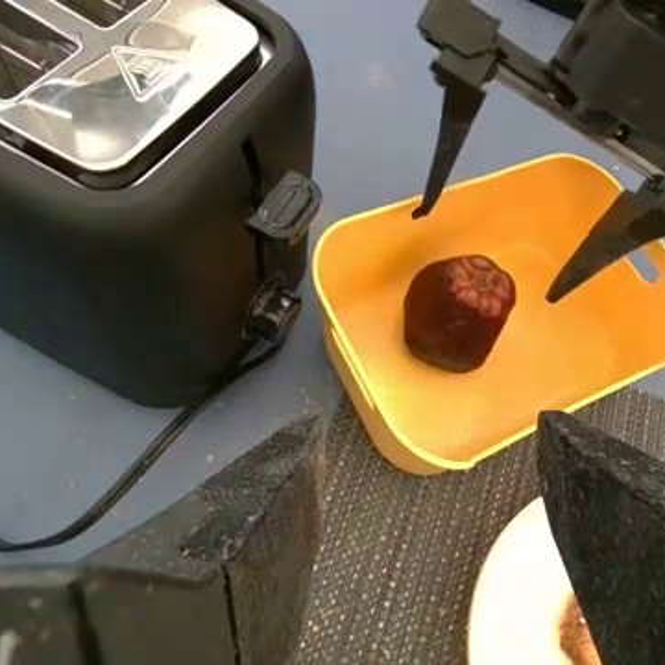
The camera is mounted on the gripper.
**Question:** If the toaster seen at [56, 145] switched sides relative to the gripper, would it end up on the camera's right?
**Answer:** yes

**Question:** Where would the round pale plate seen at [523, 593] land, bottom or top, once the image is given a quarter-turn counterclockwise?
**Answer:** top

